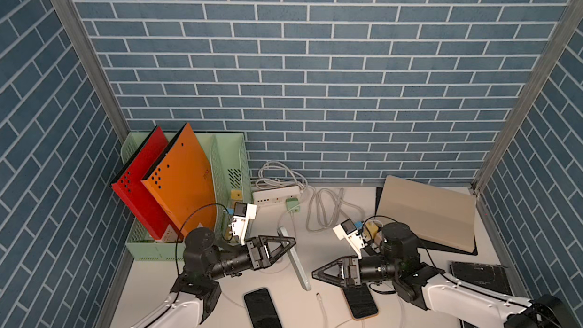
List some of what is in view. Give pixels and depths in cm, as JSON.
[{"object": "right phone pink case", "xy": [359, 298], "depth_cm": 94.3}, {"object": "coiled white power cord", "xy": [323, 208], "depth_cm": 117.8}, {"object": "white power strip", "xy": [278, 197], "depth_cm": 115.9}, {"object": "red file folder", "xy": [129, 183], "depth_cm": 84.4}]
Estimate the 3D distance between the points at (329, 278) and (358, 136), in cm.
55.9
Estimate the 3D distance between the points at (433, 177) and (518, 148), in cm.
27.7
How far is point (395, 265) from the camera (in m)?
0.69
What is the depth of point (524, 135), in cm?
103.5
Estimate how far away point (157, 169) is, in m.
0.84
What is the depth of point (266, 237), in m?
0.70
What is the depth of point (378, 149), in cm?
114.8
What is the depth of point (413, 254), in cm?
69.3
